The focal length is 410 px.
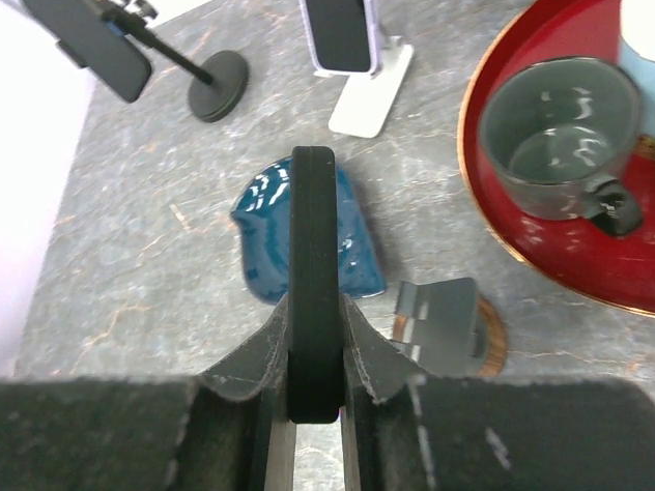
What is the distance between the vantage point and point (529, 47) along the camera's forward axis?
36.5 centimetres

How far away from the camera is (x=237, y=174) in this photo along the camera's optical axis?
53.0 cm

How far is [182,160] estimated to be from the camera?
0.602 m

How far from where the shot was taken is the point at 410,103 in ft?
1.378

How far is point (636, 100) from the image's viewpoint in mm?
231

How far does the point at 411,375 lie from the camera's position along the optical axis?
77mm

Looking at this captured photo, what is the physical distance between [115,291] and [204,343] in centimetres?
21.6

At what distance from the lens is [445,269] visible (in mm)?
357

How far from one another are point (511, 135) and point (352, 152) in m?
0.175

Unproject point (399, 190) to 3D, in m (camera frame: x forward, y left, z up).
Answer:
(0.401, -0.071, 0.055)

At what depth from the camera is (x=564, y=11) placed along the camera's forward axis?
0.357 m

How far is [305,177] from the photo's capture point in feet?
0.343

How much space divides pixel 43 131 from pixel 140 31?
51.8 centimetres

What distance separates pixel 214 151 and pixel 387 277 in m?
0.327

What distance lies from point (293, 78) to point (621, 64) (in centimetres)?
37.2

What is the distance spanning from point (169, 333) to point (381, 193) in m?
0.326

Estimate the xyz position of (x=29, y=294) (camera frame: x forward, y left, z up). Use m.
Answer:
(0.794, 0.593, -0.098)

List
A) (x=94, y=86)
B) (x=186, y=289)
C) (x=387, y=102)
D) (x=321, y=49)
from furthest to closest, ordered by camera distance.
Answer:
(x=94, y=86) → (x=186, y=289) → (x=387, y=102) → (x=321, y=49)

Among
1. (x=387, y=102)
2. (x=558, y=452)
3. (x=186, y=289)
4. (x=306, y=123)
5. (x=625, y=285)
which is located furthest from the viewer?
(x=186, y=289)

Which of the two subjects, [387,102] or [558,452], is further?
[387,102]

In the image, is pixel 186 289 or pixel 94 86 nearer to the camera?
pixel 186 289

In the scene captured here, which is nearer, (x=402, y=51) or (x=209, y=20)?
(x=402, y=51)

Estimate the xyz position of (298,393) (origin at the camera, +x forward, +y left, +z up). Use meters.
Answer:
(0.090, 0.006, -0.033)
